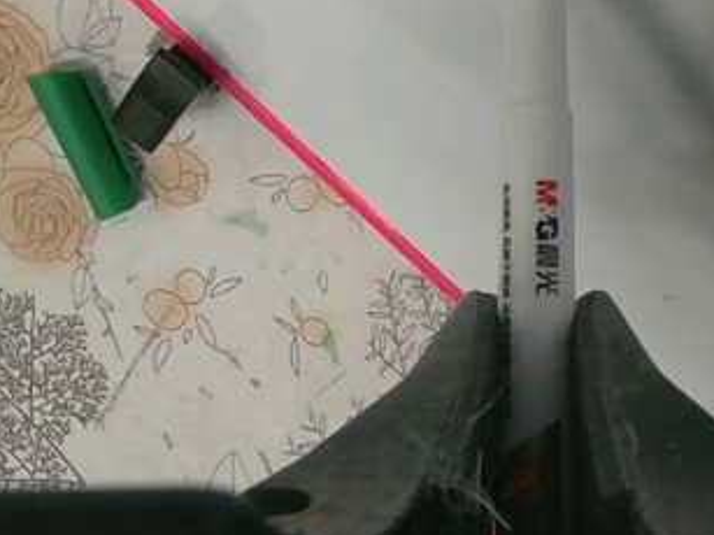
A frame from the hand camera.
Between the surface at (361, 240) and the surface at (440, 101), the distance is 54 mm.
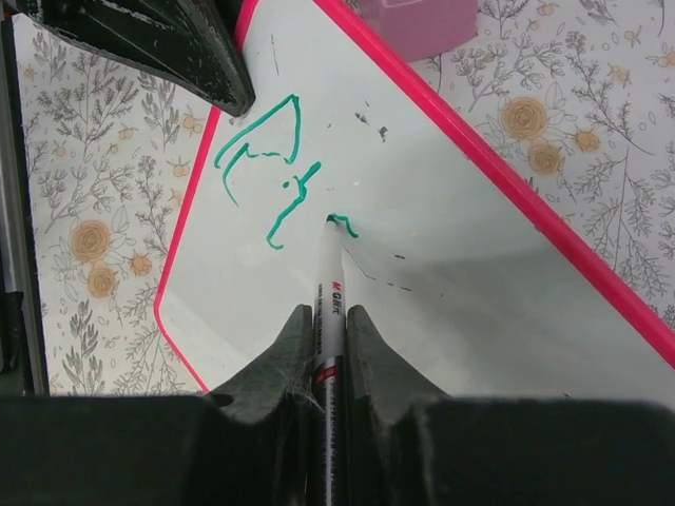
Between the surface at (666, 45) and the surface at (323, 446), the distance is 474 mm.
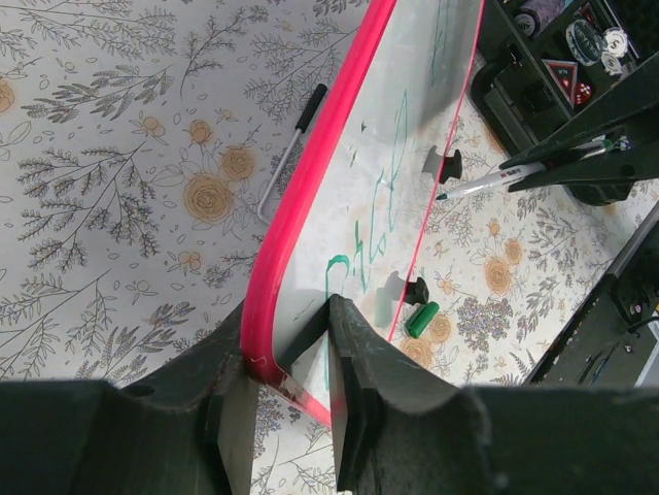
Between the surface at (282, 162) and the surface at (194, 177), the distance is 80 mm.
